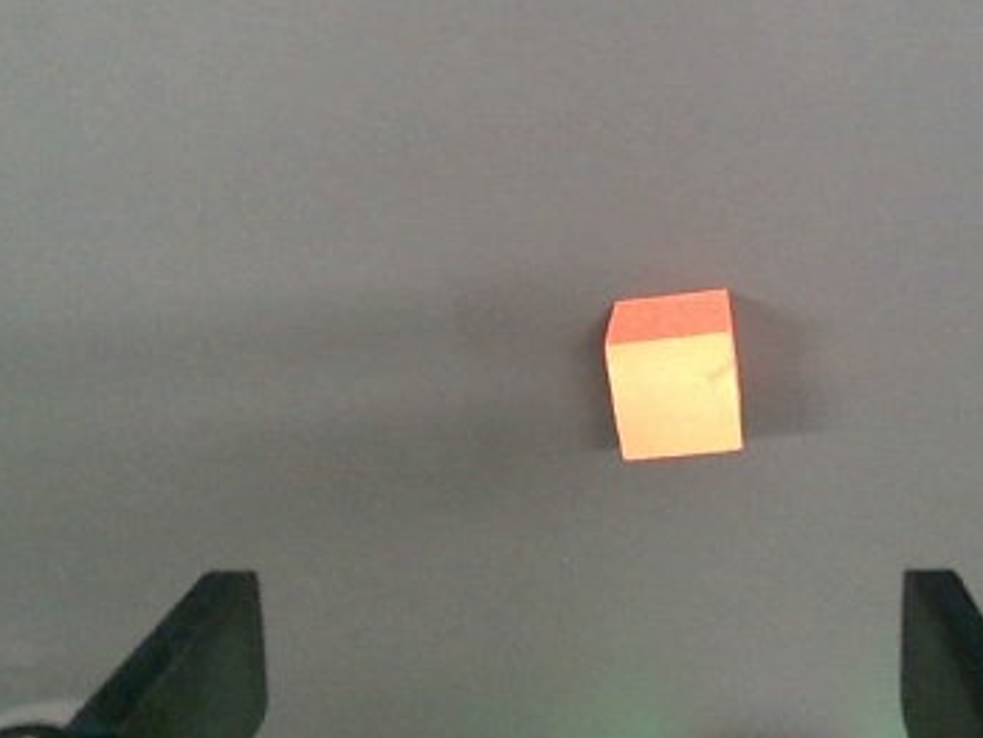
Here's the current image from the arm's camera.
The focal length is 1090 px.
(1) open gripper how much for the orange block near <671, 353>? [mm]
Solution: 61 millimeters.
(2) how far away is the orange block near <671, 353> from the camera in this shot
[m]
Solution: 0.522 meters.
